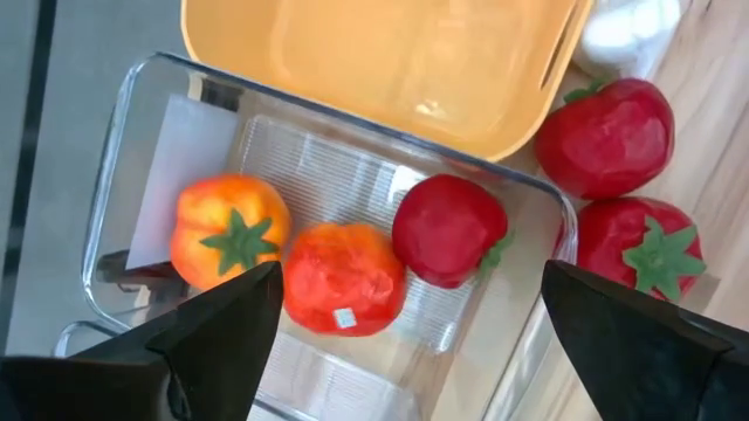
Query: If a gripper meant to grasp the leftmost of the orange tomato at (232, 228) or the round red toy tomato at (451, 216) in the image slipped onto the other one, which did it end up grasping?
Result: the round red toy tomato
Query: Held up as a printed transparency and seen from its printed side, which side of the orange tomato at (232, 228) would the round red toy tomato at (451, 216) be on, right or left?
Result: right
